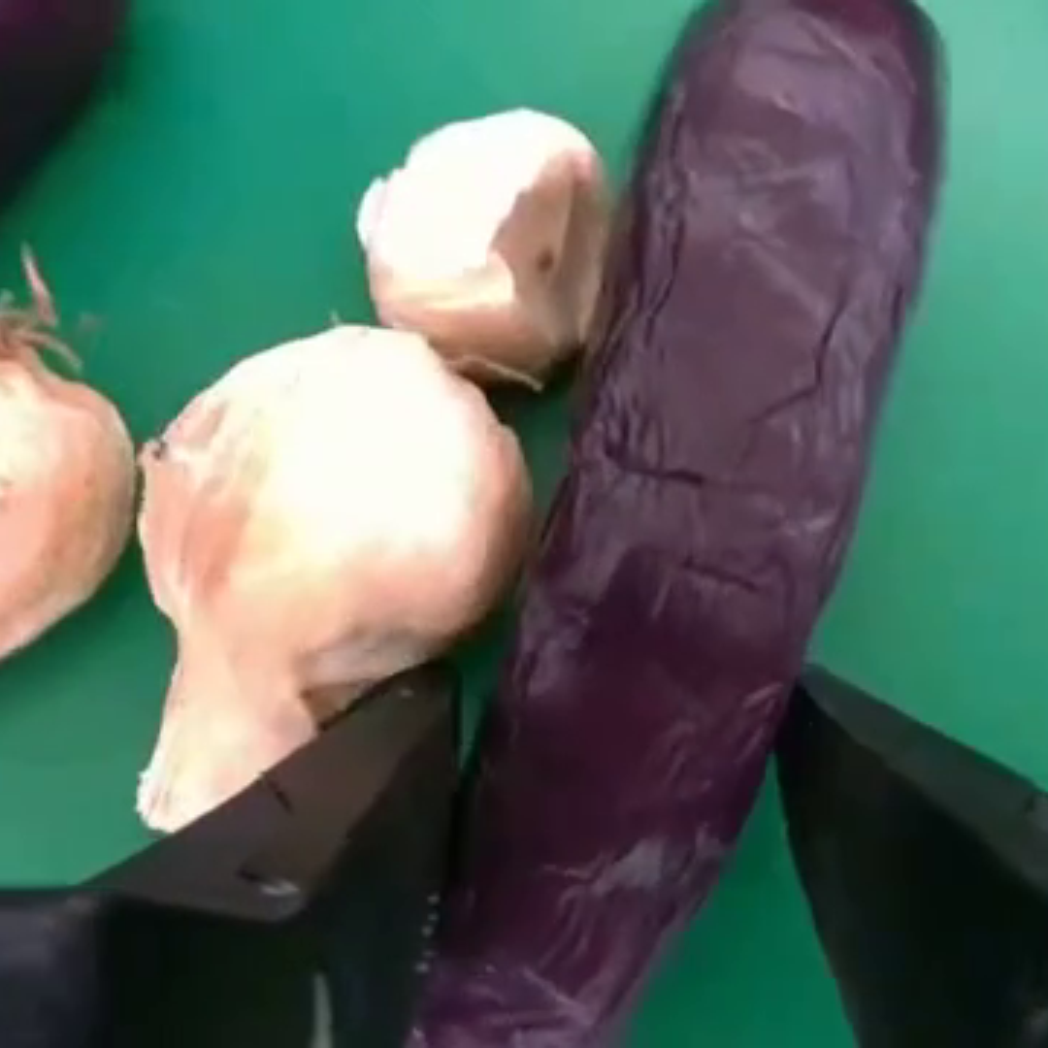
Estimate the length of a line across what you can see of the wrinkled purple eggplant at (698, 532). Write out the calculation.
True span ≈ 2.9 cm
Edge pixels: (560, 495), (838, 570)
Apparent span = √((838 - 560)² + (570 - 495)²) = 288 px
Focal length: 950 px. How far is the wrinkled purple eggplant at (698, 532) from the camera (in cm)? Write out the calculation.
Depth = focal length × true span / apparent span = 950 × 2.9 / 288 = 9.6 cm
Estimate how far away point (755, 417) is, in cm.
9.3
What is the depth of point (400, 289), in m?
0.109
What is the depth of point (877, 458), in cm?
13.3
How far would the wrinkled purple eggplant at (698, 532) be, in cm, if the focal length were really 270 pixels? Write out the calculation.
Depth = focal length × true span / apparent span = 270 × 2.9 / 288 = 2.7 cm
